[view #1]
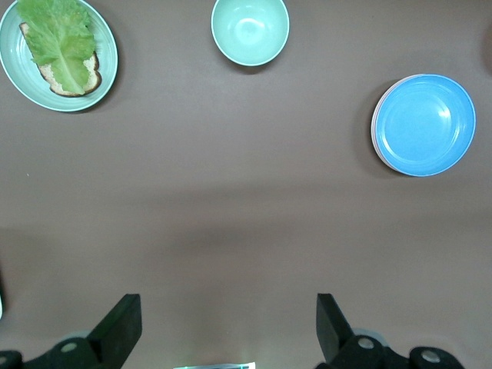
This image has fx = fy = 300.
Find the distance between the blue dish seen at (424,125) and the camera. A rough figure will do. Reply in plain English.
It's roughly 24 inches from the lens.
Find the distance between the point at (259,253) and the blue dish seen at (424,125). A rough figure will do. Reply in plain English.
Approximately 17 inches.
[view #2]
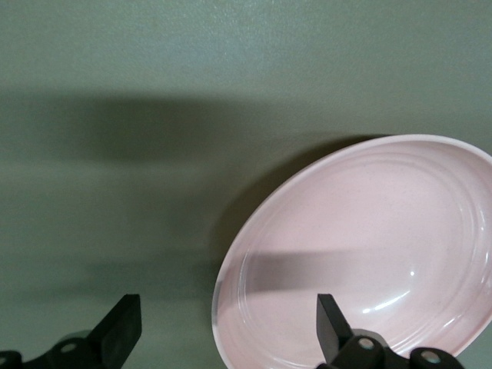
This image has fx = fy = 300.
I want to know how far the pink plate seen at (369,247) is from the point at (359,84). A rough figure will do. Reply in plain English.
approx 4 inches
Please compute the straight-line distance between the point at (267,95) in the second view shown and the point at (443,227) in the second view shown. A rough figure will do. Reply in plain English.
Best guess: 6 inches.
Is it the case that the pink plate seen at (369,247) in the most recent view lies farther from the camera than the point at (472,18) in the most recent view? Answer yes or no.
yes
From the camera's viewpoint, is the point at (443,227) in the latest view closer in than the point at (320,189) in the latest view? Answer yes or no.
no
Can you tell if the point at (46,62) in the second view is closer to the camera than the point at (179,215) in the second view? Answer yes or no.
yes
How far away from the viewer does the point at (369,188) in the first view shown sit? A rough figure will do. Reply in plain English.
About 25 inches from the camera.
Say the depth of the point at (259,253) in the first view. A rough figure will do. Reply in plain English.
Approximately 26 inches.
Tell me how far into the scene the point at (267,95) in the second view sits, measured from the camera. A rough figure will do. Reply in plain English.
Roughly 6 inches.
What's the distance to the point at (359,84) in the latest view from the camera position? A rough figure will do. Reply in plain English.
6 inches.
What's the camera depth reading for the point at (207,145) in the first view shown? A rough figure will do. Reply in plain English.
It's 23 inches away.
